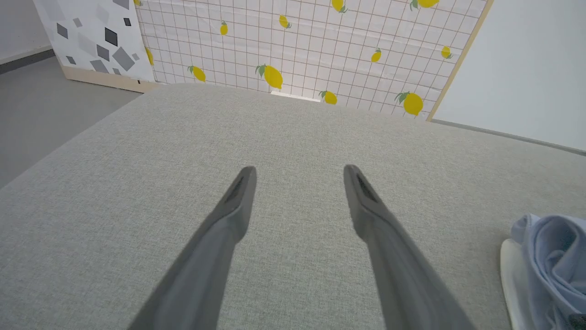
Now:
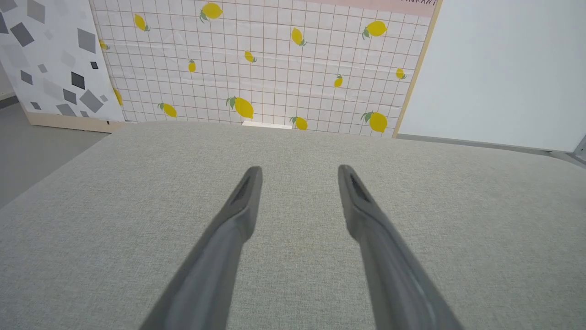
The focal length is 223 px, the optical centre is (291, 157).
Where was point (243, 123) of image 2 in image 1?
[271, 92]
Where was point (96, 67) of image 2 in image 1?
[129, 23]
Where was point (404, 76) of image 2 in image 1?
[449, 55]
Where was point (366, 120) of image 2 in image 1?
[400, 100]
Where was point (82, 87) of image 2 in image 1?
[115, 44]
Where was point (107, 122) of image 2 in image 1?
[138, 81]
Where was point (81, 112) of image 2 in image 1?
[113, 70]
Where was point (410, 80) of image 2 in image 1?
[456, 61]
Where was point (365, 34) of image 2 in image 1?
[413, 4]
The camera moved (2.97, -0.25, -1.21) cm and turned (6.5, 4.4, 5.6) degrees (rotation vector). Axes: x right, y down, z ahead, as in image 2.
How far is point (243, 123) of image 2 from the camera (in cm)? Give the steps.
Match in image 1: (271, 92)
Lens distortion: small
Corrected for the turn = (271, 92) rotated by (-6.5, -4.4, -5.6) degrees = (249, 121)
Shift in x = 249 - 243 = 6 px, too small to triangulate
Estimated depth: about 99.9 cm
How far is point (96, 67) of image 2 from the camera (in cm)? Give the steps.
Match in image 1: (129, 23)
Lens distortion: too large to triangulate
Estimated depth: about 90.0 cm
